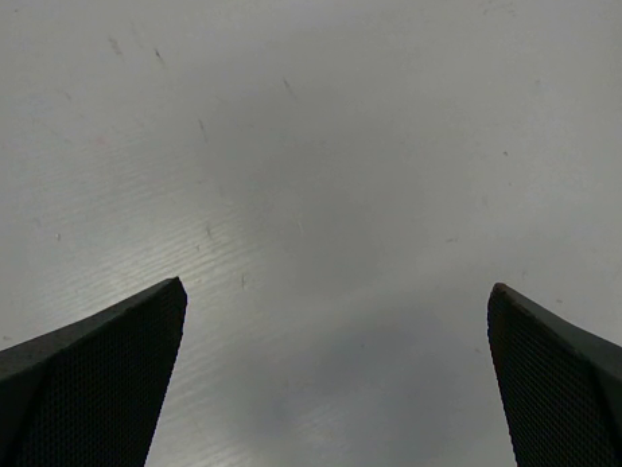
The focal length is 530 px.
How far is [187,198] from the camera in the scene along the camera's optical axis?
344 mm

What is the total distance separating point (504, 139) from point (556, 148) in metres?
0.042

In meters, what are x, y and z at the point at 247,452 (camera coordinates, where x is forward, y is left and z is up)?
(0.328, 0.039, -0.135)

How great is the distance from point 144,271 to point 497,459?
26.0 centimetres

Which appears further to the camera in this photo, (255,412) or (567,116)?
(567,116)

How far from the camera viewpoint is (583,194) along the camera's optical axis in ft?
1.223

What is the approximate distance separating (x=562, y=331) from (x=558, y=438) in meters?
0.021

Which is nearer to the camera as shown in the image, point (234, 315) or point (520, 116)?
point (234, 315)

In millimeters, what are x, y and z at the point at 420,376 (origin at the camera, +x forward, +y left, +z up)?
(344, -73, -94)

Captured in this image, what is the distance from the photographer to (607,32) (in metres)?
0.392

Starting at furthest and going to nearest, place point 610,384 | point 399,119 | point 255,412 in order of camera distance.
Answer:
1. point 399,119
2. point 255,412
3. point 610,384

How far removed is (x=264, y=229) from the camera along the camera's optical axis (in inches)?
13.63

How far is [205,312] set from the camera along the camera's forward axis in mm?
336

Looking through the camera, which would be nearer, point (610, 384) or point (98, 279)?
point (610, 384)

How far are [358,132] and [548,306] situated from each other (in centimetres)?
18.1

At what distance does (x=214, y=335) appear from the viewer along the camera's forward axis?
0.335 m

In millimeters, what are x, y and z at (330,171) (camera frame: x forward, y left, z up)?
(355, -14, 42)

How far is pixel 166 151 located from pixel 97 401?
262mm

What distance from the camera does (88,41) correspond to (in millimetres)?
350

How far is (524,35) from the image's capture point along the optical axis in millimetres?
384

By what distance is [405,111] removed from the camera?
366 millimetres

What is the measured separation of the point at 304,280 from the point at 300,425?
91mm

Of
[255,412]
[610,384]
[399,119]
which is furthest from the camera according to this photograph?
[399,119]
